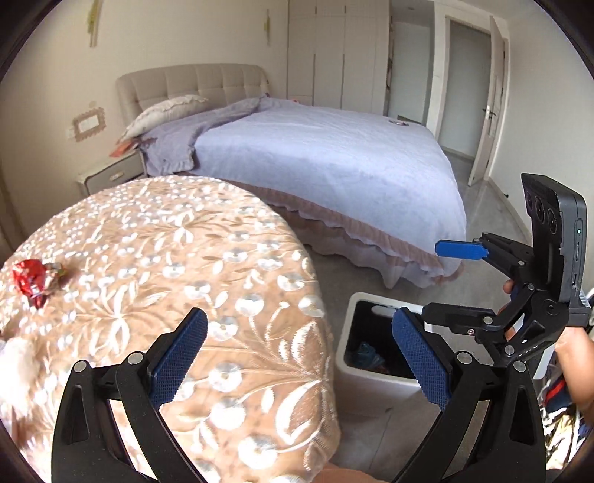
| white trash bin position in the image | (366,386) |
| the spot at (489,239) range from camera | 7.0 in |
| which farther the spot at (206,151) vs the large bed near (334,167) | The spot at (206,151) |
